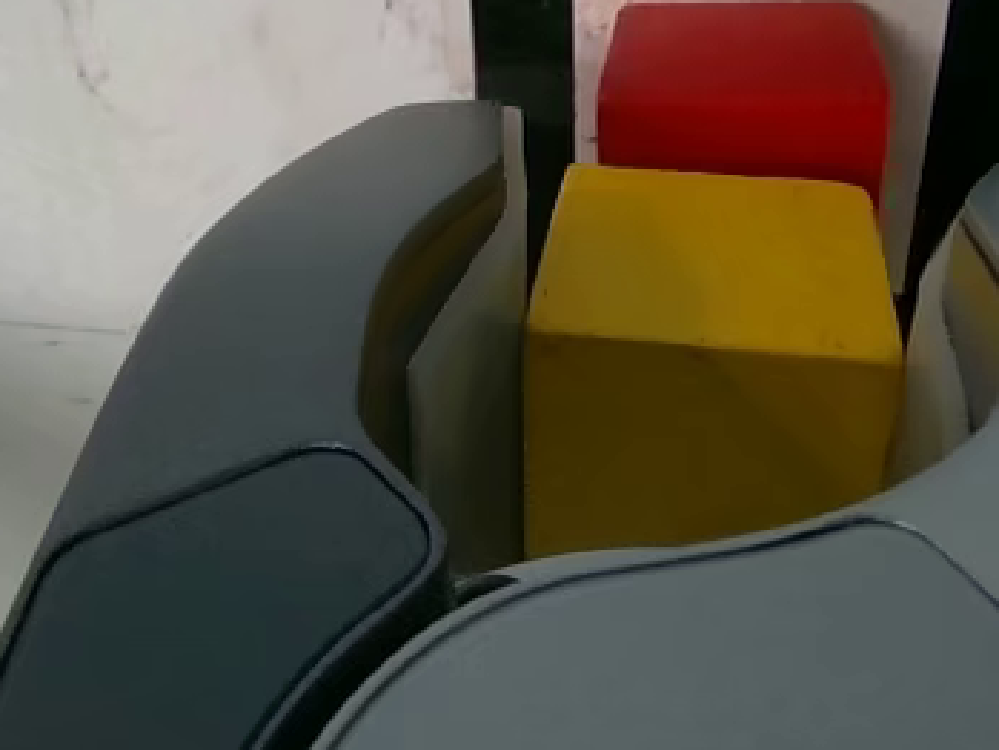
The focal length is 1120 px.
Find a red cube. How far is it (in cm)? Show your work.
Location: (742, 93)
Edges: (607, 59), (888, 113)
Size in the image = sqrt((888 - 607)^2 + (113 - 59)^2) = 286 px
Physical size ≈ 4.1 cm
Distance = focal length * physical size / size in the image = 1120 * 4.1 / 286 = 16.1 cm
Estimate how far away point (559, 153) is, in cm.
20.7
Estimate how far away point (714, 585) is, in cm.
6.2
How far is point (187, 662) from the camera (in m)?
0.064
